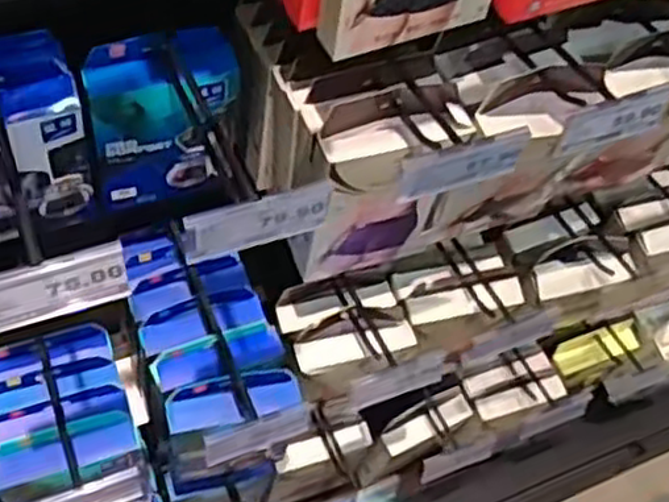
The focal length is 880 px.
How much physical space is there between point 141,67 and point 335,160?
0.188 metres

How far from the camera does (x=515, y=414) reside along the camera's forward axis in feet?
3.785

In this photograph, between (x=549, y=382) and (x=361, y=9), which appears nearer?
(x=361, y=9)

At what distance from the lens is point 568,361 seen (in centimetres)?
120.6

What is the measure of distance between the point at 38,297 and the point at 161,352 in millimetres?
368

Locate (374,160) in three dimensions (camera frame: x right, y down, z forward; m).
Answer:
(0.032, -0.074, 0.703)

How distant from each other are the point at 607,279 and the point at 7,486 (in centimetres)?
63.4

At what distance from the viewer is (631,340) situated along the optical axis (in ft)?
3.928

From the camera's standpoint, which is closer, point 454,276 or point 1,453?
point 1,453

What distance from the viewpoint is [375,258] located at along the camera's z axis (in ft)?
2.698

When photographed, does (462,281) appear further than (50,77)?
Yes

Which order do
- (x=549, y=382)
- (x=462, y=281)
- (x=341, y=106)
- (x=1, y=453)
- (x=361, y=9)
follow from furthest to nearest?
1. (x=549, y=382)
2. (x=462, y=281)
3. (x=1, y=453)
4. (x=341, y=106)
5. (x=361, y=9)

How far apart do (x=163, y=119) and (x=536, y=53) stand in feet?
1.062

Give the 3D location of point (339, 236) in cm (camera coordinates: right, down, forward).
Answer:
(0.4, -1.4, 76.9)

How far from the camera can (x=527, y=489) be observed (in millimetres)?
1393

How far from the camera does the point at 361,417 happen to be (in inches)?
44.27

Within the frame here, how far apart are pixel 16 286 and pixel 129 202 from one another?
1.123 feet

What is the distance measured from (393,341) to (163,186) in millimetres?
292

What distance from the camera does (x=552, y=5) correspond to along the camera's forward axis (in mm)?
661

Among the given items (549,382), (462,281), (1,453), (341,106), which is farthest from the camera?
(549,382)

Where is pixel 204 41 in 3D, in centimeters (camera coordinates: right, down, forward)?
(-11.0, -17.8, 73.0)

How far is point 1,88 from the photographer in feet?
2.252

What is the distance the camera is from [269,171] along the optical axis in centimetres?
85.0
